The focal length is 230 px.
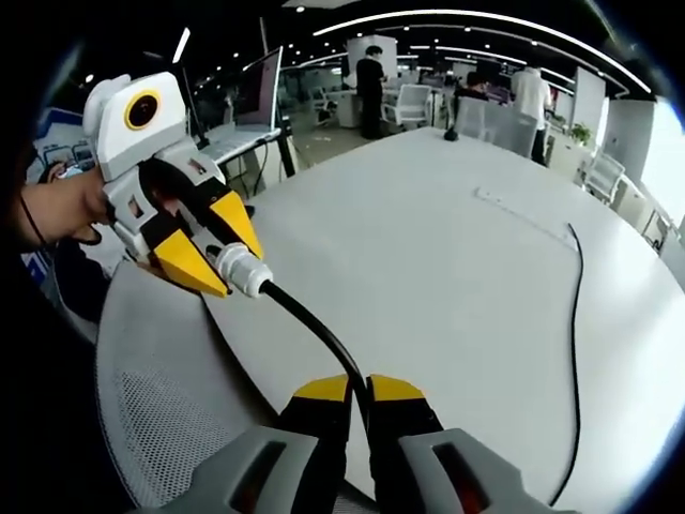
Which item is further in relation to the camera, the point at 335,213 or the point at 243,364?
the point at 335,213

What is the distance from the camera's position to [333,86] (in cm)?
388.9

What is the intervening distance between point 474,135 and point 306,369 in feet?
3.991

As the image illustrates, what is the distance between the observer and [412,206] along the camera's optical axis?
17.71 inches

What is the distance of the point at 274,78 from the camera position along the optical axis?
39.0 cm

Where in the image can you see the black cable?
(317, 328)

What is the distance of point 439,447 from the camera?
0.044 metres

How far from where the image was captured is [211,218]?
11.9cm

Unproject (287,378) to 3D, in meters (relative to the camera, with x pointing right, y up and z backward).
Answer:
(-0.076, -0.132, -0.235)

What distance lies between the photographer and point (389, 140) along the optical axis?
785 mm

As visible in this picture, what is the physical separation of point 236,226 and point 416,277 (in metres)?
0.263

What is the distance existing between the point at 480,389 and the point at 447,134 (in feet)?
3.106

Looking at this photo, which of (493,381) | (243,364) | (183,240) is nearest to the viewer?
(183,240)

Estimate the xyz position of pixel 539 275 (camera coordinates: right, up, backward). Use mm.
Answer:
(326, -17, -294)

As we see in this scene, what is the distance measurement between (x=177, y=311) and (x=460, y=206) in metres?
0.568

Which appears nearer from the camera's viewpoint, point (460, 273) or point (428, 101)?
point (460, 273)

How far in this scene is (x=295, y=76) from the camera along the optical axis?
12.243 feet

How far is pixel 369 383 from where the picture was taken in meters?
0.096

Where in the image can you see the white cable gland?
[242, 269]
